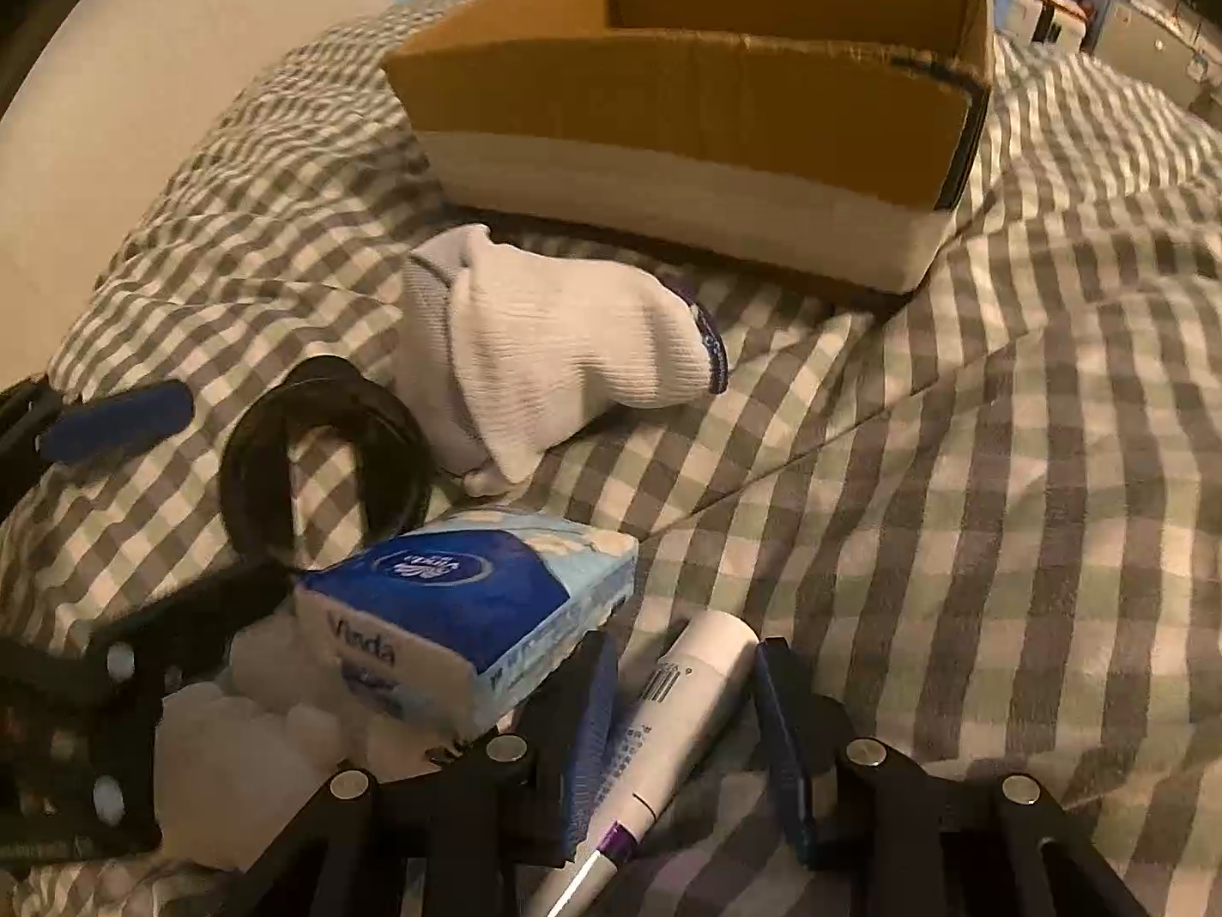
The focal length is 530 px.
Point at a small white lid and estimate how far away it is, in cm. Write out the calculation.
Position in the image: (721, 640)
Opposite edges: (706, 664), (721, 612)
Apparent size = sqrt((721 - 706)^2 + (664 - 612)^2) = 54 px
Real size: about 1.2 cm
Distance = focal length * real size / apparent size = 530 * 1.2 / 54 = 11.8 cm
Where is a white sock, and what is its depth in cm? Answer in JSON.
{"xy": [516, 346], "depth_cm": 11.6}
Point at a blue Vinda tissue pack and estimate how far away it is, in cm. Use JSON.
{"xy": [444, 621], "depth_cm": 8.3}
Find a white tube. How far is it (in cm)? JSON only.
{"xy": [692, 690], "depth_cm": 11.0}
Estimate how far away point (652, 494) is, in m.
0.156
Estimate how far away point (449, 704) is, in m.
0.079
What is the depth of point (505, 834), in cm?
6.2
